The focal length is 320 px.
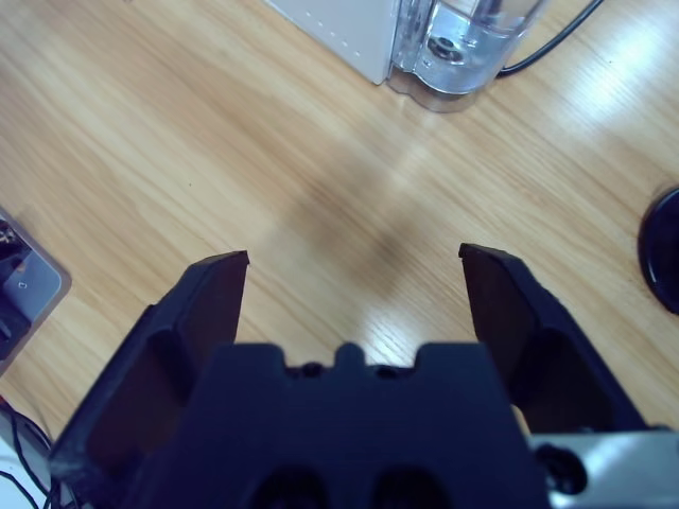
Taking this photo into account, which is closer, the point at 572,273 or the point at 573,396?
the point at 573,396

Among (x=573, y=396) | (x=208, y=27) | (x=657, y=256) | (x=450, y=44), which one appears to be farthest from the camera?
(x=208, y=27)

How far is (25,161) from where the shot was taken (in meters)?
0.247

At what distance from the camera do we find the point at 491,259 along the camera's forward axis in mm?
100

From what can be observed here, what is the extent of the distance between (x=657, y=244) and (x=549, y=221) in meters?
0.083

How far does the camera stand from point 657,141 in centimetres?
24.7

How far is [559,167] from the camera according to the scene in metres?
0.246

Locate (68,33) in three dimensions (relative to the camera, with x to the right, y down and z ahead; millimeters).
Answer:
(-239, -202, 255)

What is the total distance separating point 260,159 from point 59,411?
0.247 m

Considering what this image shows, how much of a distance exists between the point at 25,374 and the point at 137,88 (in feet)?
0.794

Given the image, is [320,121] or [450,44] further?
[320,121]

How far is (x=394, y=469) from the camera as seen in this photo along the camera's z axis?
0.042 metres

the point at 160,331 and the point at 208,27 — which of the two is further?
the point at 208,27

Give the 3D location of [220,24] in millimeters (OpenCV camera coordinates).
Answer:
(-105, -201, 255)

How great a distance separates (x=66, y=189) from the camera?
0.805ft

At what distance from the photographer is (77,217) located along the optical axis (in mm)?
244

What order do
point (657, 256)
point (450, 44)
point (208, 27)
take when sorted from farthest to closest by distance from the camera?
point (208, 27) > point (657, 256) > point (450, 44)

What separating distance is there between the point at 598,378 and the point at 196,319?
0.299 ft

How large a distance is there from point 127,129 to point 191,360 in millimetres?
257

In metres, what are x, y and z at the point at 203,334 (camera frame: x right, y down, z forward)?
(-0.039, 0.017, 0.084)

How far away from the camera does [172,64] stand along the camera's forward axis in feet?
0.828

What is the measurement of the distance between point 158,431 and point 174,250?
20.1 cm

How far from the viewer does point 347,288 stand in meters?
0.240
